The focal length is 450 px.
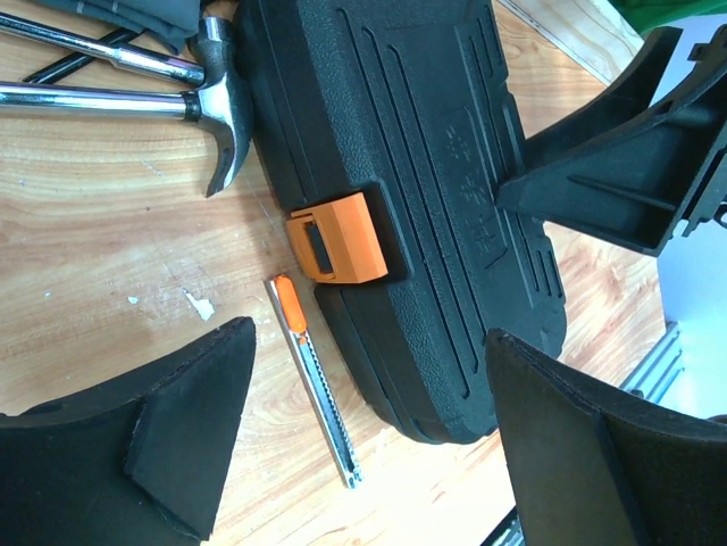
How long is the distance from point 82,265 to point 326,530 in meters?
0.176

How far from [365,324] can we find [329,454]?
8.0 cm

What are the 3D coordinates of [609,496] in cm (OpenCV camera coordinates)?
(3.8, 3.5, 7.0)

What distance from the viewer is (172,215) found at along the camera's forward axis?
0.188 metres

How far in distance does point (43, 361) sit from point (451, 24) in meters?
0.227

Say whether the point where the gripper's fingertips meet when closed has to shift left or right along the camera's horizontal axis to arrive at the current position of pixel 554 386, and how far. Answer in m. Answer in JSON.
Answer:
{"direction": "right", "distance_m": 0.039}

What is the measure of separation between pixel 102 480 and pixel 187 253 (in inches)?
5.44

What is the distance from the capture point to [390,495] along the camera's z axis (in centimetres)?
26.4

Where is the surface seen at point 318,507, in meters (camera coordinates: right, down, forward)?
(-0.027, 0.120, 0.230)

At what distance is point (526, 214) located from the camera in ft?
0.838

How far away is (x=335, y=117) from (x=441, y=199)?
61mm

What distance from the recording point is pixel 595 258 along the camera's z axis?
478mm

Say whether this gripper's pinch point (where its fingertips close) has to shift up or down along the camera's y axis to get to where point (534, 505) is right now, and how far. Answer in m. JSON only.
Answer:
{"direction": "down", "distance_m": 0.035}

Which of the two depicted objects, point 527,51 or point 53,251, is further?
point 527,51

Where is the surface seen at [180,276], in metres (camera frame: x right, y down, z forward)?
(-0.082, 0.000, 0.190)

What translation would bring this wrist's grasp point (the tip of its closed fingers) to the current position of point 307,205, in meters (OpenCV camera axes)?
(-0.027, -0.050, 0.048)

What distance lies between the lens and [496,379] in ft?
0.439

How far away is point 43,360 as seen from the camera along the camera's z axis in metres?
0.157

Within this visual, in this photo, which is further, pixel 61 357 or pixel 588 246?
pixel 588 246

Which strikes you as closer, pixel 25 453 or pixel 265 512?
pixel 25 453

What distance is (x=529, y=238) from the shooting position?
255 millimetres

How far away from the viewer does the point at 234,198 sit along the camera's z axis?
0.207 metres

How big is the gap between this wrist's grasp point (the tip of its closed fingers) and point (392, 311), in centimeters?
4.5

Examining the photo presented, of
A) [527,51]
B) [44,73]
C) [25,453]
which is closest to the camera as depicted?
[25,453]

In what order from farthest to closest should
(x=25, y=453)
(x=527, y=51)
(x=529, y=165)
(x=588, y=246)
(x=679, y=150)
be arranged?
(x=588, y=246)
(x=527, y=51)
(x=529, y=165)
(x=679, y=150)
(x=25, y=453)

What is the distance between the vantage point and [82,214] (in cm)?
16.6

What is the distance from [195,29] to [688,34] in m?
0.656
